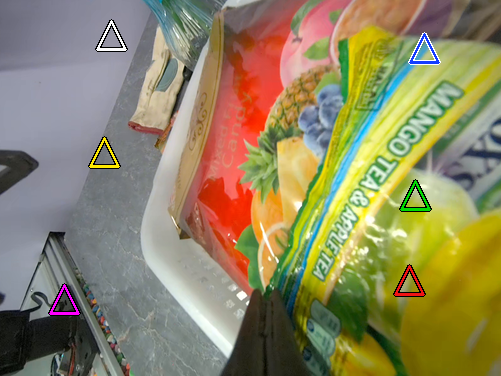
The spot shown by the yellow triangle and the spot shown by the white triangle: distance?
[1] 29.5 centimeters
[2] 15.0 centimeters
[1]
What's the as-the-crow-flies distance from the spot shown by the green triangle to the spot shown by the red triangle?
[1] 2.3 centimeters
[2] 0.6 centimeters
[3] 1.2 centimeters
[1]
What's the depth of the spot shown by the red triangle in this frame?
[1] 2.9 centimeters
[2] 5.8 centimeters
[2]
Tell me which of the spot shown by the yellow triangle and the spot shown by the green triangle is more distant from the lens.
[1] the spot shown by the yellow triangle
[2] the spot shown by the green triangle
[1]
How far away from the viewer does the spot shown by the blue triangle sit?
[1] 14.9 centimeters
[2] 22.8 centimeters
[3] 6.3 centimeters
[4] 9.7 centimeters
[3]
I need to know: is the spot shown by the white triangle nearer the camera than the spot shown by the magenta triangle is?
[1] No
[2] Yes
[1]
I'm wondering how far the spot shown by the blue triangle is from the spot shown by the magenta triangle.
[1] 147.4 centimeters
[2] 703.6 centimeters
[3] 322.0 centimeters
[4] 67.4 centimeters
[4]
